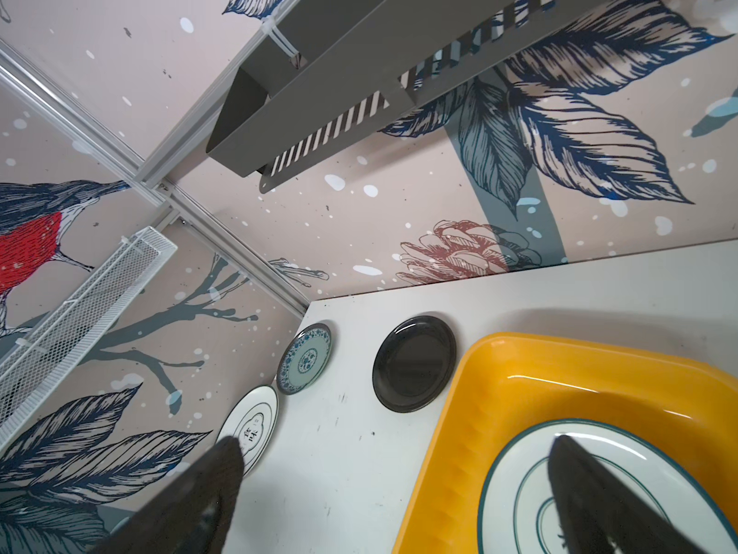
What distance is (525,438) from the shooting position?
0.962ft

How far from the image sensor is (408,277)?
0.62 metres

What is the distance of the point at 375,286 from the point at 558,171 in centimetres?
41.3

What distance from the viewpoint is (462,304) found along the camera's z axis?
51.0cm

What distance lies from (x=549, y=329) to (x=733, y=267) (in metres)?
0.20

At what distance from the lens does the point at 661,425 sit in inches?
10.58

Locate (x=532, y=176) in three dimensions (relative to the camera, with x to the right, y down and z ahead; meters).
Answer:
(0.211, -0.120, 0.381)

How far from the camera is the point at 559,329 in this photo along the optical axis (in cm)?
38.4

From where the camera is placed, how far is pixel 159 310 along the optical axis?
64.3cm

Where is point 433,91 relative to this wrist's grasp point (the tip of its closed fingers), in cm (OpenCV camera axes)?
(3.4, -16.3, 10.4)

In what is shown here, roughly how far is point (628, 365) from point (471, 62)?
0.28 meters

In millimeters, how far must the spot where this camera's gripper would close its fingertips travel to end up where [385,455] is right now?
391

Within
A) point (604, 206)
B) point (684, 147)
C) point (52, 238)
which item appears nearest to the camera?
point (684, 147)

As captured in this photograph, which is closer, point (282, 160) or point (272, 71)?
point (282, 160)

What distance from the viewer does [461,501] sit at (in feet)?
1.11

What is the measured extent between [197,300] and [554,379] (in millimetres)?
677

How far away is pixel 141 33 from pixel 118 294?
0.37 meters

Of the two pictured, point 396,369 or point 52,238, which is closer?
point 396,369

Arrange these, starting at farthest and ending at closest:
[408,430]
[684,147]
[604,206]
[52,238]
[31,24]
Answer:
[52,238] → [31,24] → [408,430] → [604,206] → [684,147]

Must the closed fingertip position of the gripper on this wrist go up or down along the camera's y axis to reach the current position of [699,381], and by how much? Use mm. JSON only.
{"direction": "down", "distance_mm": 30}

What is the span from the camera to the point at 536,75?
30.1 centimetres

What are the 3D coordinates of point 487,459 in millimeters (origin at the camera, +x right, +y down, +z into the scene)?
(139, 197, 352)

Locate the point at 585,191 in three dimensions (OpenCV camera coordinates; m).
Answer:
(0.273, -0.100, 0.366)

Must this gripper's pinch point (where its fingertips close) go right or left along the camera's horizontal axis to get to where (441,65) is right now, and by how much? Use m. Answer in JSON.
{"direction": "right", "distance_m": 0.037}

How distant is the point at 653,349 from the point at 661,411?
66 millimetres

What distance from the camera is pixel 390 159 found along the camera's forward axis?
0.44 metres

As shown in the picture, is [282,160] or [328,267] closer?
[282,160]
